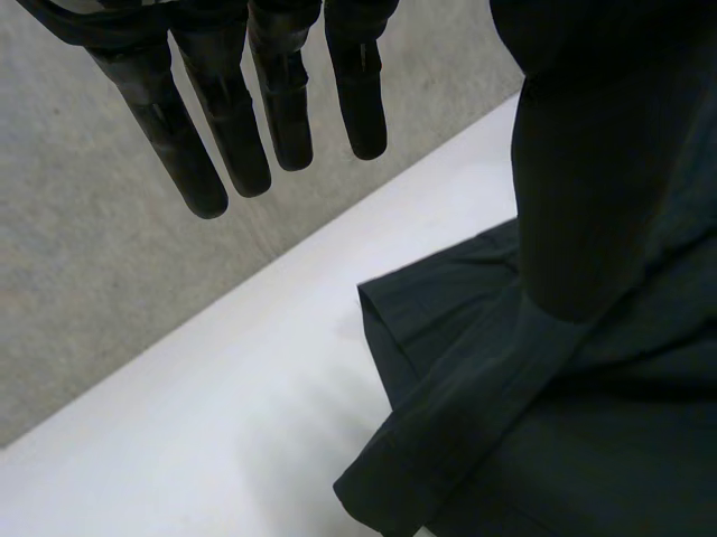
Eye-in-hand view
* **range to the spot at pixel x=491, y=126:** 79 centimeters
* **range to the spot at pixel x=327, y=179:** 74 centimeters
* **range to the spot at pixel x=456, y=181:** 62 centimeters
